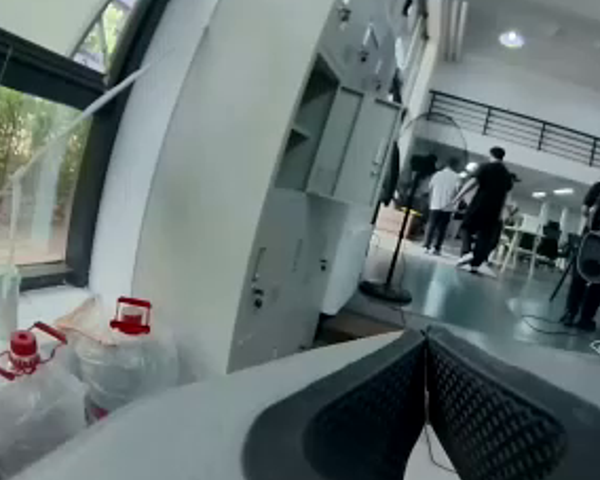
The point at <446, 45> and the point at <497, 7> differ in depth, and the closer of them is the point at <497, 7>.
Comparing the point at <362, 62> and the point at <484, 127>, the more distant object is the point at <484, 127>.
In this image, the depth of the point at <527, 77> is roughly 2.9 m.
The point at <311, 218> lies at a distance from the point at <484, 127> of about 3.2 m.
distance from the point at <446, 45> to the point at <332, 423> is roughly 4.4 m
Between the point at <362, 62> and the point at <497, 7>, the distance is 1.6 m.
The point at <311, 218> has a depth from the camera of 1.3 m.
